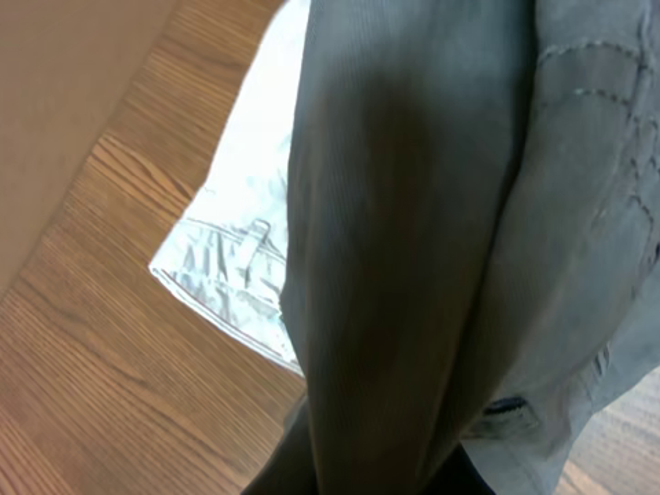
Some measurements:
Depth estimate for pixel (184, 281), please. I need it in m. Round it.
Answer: approximately 0.35 metres
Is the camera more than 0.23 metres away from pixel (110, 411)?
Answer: yes
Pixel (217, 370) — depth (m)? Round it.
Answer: approximately 0.39 metres
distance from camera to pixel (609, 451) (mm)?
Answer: approximately 280 millimetres
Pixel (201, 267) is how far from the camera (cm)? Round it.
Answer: approximately 35 centimetres
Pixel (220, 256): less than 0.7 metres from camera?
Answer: yes
